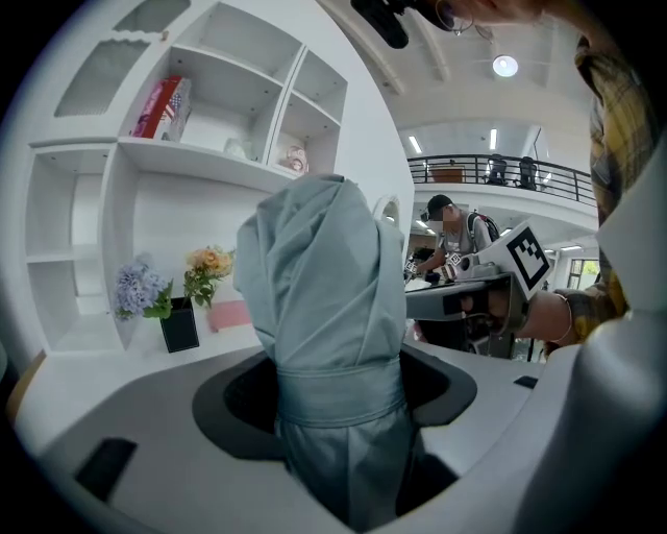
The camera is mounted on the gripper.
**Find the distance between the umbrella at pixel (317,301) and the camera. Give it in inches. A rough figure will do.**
3 in

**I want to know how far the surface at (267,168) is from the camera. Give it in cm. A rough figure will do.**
39 cm

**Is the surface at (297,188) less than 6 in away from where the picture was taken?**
yes

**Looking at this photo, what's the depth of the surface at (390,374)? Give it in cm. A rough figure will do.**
8 cm

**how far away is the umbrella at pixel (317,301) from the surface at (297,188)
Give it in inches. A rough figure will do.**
3 in

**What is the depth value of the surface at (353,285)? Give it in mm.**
80 mm

